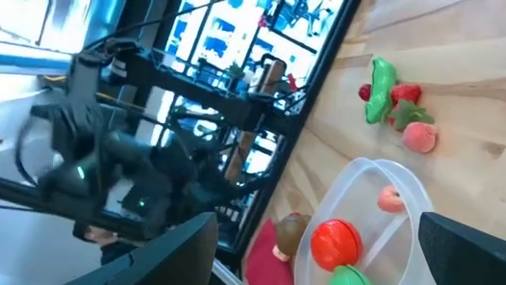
To center the gripper's aim on the red strawberry at x=405, y=91, which vertical direction in the camera picture?
Answer: Up.
Is the red strawberry at x=405, y=91 left or right of the robot hand?
Answer: Right.
Is the arm lined up on the green pea pod at x=379, y=106, give or take 48 mm?
Answer: No.
Is the red strawberry at x=405, y=91 beyond where the jaws end up after a 200 mm advance along their pointing direction?
Answer: Yes.
From this vantage point, how far off is the green pea pod at x=379, y=106?
Answer: 382 mm.
